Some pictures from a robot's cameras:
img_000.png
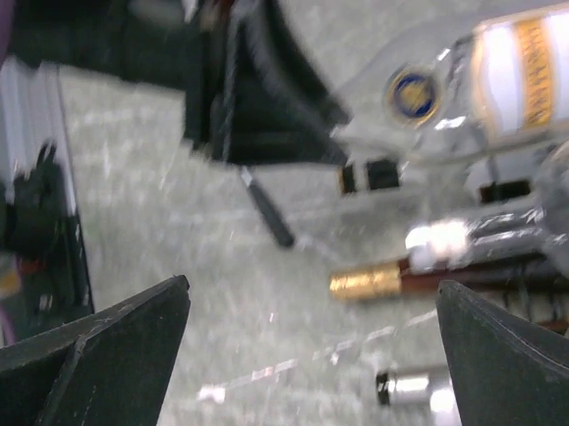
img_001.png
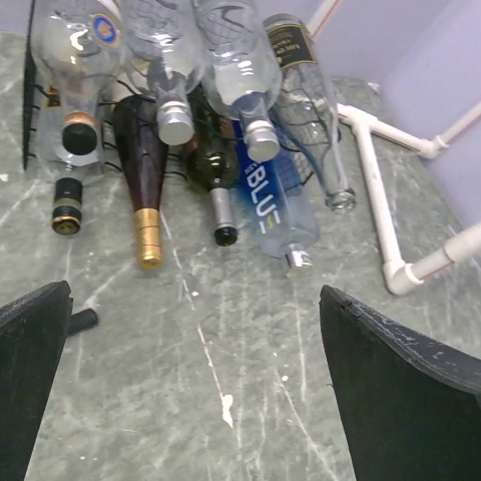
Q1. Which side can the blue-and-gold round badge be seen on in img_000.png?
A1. right

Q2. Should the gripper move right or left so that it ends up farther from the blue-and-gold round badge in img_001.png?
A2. right

